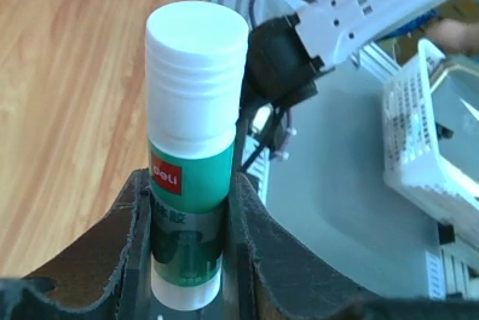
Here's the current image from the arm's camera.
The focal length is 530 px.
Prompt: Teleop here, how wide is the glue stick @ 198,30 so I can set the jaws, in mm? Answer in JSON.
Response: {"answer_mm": 18}

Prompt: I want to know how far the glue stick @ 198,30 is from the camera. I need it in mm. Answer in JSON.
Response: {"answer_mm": 98}

